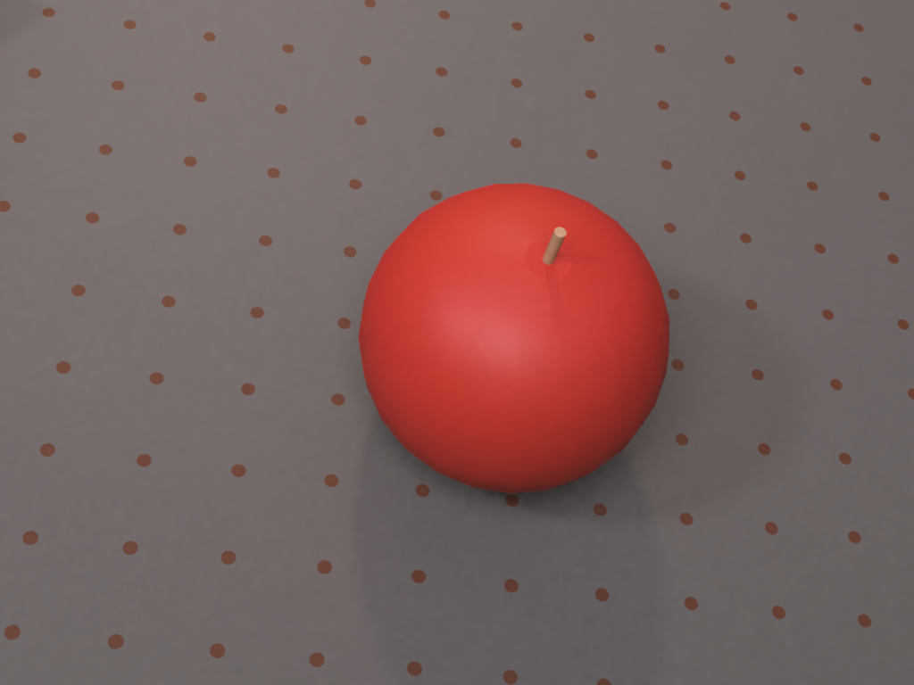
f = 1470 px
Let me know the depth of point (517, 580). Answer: about 33.7cm
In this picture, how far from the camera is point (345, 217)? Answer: about 37.9cm
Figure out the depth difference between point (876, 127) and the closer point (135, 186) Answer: about 6.0cm
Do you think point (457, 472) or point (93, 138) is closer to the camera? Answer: point (457, 472)
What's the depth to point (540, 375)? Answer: about 29.8cm
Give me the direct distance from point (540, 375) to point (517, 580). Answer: about 6.1cm
